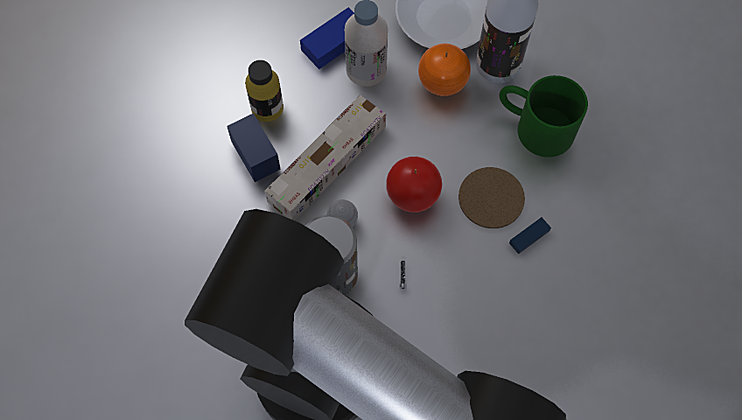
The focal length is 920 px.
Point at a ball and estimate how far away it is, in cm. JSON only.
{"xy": [344, 211], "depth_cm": 115.9}
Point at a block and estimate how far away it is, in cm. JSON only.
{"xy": [254, 147], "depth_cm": 118.8}
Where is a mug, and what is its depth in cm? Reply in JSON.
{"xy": [551, 108], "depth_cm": 125.9}
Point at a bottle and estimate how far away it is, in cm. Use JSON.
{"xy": [263, 91], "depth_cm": 118.8}
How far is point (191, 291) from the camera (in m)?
1.157
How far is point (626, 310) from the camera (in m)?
1.150
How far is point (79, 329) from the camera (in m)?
1.138
